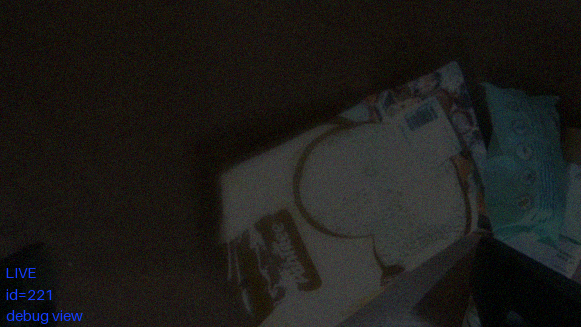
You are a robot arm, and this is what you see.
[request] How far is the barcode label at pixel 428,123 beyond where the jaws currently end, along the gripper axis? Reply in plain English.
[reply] About 8.9 in.
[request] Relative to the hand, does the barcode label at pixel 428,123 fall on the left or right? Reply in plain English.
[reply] I'm going with right.
